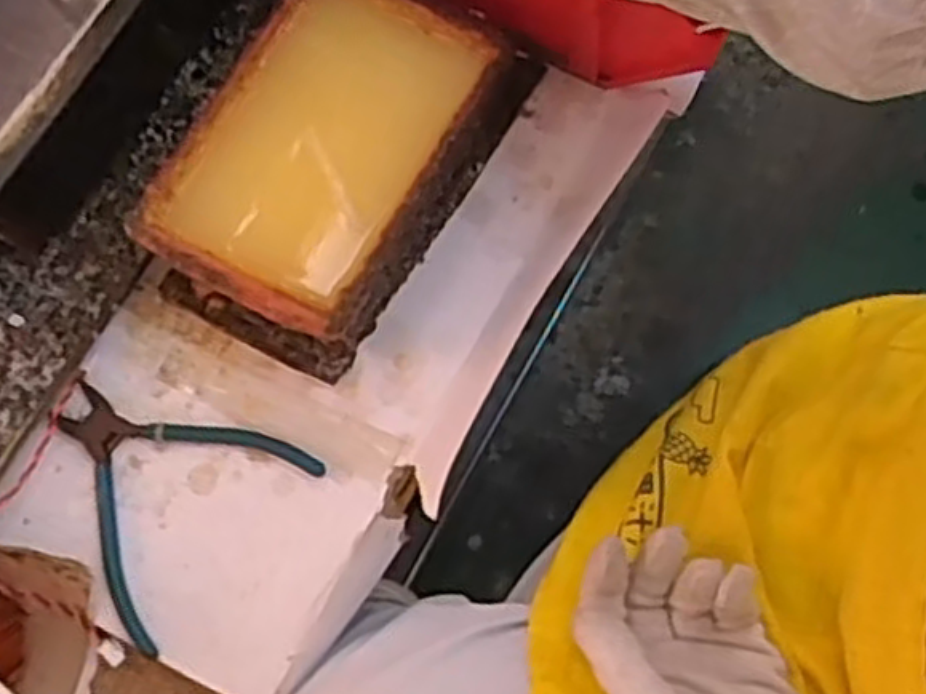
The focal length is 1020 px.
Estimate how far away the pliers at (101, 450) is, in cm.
55.6
